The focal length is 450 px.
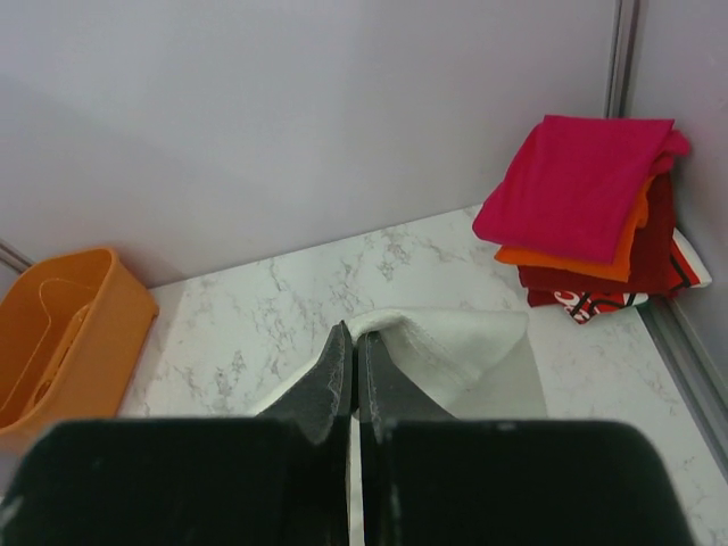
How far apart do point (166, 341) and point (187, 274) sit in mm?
172

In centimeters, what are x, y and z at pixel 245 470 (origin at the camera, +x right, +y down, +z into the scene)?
(-0.8, 1.4, 3.2)

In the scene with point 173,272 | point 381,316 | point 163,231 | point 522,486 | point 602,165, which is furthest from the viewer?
point 173,272

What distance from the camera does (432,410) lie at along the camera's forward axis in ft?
0.266

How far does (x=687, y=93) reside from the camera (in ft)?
1.729

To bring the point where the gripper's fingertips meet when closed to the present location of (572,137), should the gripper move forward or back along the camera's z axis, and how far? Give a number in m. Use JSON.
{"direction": "forward", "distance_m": 0.439}

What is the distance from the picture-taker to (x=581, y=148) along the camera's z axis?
0.574 m

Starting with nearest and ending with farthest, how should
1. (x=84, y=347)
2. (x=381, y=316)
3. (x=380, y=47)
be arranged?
(x=381, y=316) < (x=380, y=47) < (x=84, y=347)

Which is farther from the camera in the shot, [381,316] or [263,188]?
[263,188]

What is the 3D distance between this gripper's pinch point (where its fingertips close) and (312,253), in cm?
79.7

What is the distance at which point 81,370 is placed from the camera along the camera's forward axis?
2.465 feet

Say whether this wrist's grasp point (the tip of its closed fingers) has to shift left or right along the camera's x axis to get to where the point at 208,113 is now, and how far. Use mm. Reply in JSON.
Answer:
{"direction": "left", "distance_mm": 243}

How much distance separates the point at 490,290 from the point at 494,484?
2.439 ft

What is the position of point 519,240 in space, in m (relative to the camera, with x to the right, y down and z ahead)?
(0.205, -0.044, 0.577)

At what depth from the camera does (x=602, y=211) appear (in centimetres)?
52.3

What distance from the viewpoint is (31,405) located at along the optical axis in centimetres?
89.7

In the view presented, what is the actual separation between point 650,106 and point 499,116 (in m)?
0.210

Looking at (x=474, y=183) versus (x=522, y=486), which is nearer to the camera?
(x=522, y=486)

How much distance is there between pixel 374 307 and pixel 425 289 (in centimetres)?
9.7

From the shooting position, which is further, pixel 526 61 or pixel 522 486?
pixel 526 61

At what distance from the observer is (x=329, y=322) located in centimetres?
81.2

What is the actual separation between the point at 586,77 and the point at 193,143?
0.638m

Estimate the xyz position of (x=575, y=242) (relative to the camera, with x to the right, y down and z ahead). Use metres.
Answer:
(0.255, -0.037, 0.529)

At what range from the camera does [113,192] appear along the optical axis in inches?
32.51

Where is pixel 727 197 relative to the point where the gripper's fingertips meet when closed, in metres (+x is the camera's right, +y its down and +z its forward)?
(0.415, -0.108, 0.348)

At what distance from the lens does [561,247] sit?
54.2 centimetres

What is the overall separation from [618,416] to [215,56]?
2.430 feet
